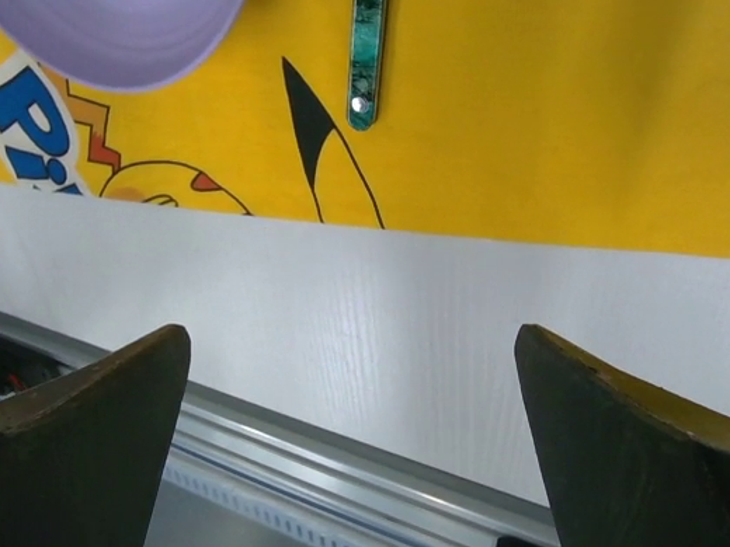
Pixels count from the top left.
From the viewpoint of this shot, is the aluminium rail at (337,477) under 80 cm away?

Yes

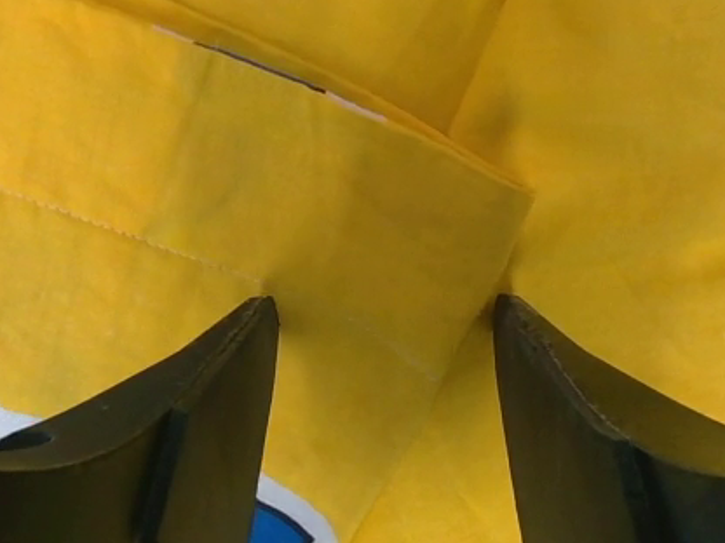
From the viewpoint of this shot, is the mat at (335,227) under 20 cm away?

Yes

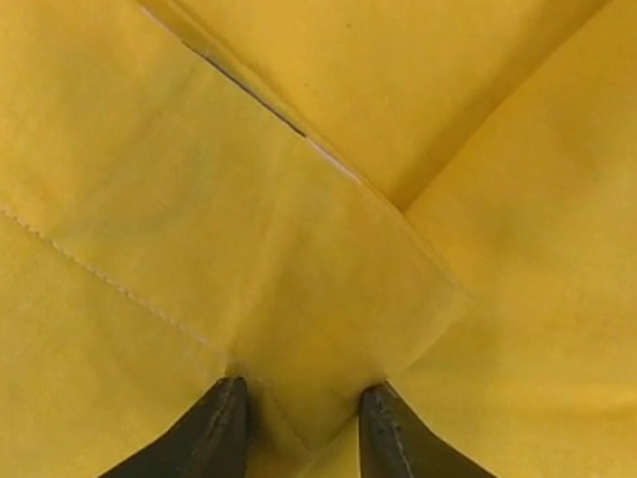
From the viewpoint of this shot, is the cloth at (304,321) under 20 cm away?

Yes

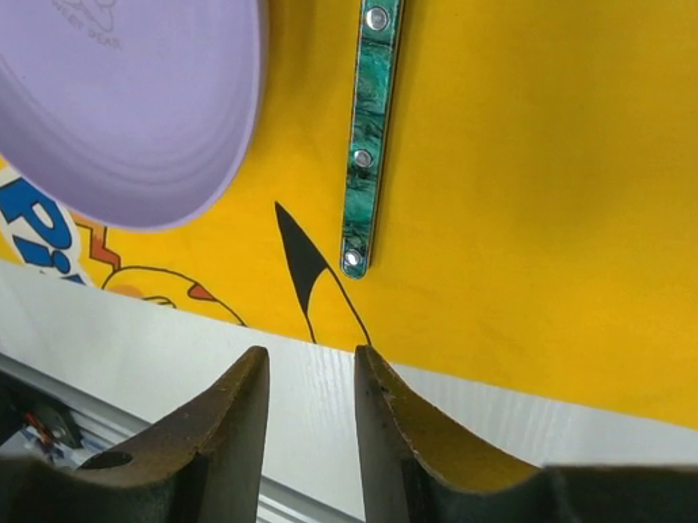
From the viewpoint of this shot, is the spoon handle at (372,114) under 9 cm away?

No

